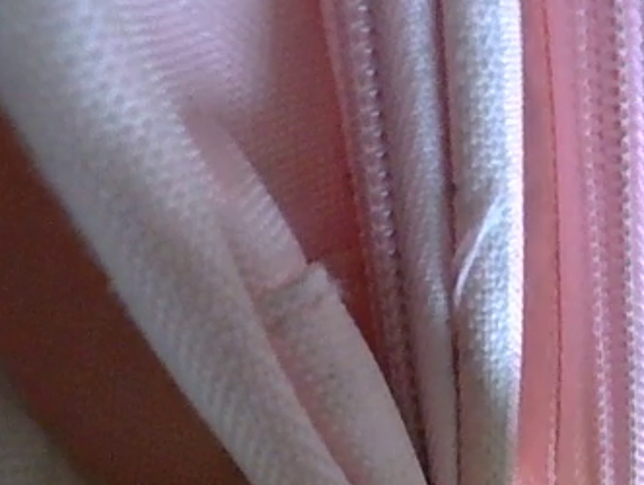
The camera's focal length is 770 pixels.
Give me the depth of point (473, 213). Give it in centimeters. Approximately 6.9 cm.
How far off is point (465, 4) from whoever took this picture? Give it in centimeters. Approximately 6.6 cm.
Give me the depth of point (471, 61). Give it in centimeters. Approximately 6.7 cm.
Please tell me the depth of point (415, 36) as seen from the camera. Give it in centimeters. Approximately 6.8 cm.
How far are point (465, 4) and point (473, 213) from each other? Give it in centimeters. Approximately 1.8 cm.
